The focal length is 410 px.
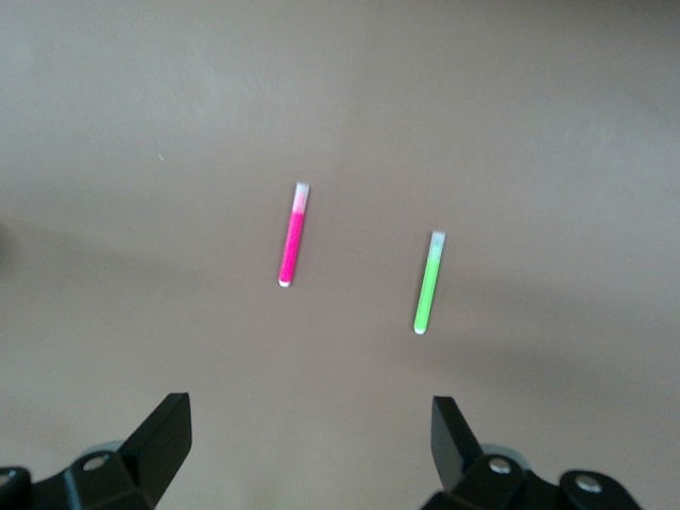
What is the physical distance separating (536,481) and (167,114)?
54.1cm

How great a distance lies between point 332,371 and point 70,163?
44.2cm

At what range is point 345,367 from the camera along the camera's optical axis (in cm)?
55.7

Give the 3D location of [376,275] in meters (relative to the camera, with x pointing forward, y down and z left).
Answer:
(0.528, 0.024, -0.044)

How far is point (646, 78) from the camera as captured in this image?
0.459 meters

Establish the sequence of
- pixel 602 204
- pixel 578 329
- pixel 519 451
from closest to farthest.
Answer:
pixel 602 204
pixel 578 329
pixel 519 451

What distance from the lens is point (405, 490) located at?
585mm

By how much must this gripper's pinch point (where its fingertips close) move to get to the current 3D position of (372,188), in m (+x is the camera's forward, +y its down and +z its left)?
(0.344, -0.144, -0.047)

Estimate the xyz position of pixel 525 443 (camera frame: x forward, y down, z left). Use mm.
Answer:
(555, 255, -249)

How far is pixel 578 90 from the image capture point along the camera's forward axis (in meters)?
0.467

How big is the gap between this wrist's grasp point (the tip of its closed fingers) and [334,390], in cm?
42.0

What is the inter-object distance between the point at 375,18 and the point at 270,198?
24.4 centimetres

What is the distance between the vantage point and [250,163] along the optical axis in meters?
0.514

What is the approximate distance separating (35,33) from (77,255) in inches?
11.04

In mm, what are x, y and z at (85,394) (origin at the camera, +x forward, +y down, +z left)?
(600, 203, 379)

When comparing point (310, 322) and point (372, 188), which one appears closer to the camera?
point (372, 188)

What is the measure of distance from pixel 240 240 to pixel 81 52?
0.994ft

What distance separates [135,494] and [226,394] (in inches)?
20.56

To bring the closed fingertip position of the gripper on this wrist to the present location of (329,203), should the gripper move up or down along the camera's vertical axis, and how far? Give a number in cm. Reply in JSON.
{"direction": "up", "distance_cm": 12.6}

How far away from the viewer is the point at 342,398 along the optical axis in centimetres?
56.6

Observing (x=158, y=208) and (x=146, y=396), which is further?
(x=146, y=396)

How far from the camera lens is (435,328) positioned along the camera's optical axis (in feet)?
1.756

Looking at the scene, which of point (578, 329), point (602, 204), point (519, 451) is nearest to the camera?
point (602, 204)

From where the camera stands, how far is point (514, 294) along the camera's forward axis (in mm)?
519

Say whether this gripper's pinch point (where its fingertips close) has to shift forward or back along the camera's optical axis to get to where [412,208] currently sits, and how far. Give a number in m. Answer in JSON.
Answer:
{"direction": "forward", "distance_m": 0.345}

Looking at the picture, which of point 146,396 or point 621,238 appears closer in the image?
point 621,238

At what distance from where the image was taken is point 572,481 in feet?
0.318
